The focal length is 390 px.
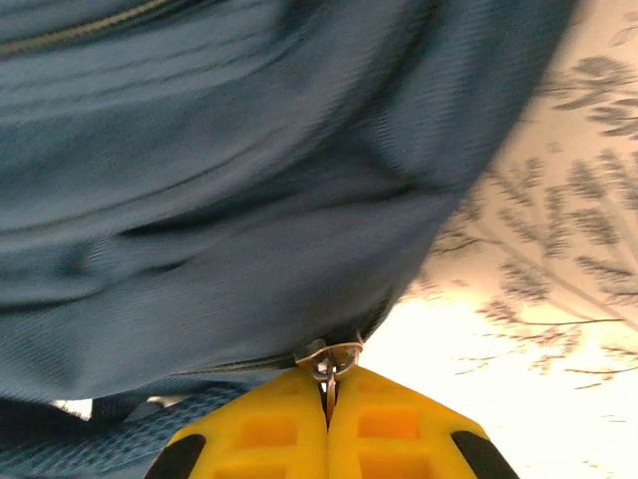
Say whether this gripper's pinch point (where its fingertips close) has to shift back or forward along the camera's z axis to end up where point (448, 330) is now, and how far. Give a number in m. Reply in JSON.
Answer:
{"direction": "forward", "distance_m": 0.059}

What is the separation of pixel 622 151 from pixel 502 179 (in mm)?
40

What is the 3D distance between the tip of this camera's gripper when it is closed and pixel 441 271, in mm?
78

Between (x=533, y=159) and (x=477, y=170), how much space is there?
2.3cm

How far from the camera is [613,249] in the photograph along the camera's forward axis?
5.39 inches

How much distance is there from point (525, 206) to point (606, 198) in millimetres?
27

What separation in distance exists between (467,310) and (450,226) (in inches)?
1.32

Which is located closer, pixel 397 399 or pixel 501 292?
pixel 397 399

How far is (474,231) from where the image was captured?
0.150 metres

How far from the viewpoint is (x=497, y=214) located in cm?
14.7

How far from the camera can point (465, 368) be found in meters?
0.151

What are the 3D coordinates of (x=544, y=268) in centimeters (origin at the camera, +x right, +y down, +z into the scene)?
(8.2, 1.1, 14.3)

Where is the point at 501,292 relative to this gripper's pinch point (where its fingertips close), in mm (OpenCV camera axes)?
(67, -15, 54)

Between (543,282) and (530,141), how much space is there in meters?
0.053

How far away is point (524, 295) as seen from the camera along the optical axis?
0.475 ft

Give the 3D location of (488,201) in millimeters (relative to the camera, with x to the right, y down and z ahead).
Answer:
(64, -15, 148)

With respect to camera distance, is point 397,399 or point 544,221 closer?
point 397,399

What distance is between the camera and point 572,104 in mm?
140

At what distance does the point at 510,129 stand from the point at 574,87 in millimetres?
26

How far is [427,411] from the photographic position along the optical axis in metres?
0.069

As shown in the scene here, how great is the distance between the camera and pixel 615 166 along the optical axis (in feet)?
0.448

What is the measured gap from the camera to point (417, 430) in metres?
0.068

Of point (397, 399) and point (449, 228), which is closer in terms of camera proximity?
point (397, 399)

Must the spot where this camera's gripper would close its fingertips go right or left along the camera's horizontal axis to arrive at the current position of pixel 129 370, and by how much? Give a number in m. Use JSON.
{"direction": "left", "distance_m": 0.068}

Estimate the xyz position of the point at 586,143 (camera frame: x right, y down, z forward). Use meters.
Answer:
(0.096, -0.035, 0.139)
